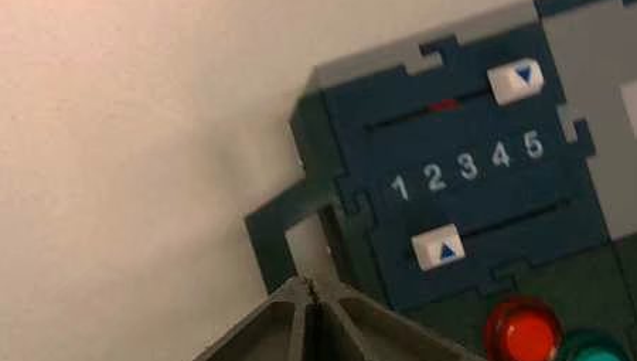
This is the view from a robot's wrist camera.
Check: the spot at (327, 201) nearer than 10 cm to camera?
No
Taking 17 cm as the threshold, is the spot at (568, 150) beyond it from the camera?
Yes
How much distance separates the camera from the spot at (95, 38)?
It's about 33.3 cm away.
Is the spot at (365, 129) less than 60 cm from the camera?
Yes
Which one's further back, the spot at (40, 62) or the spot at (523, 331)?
The farther one is the spot at (40, 62).
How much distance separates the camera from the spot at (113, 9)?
It's about 33.5 cm away.
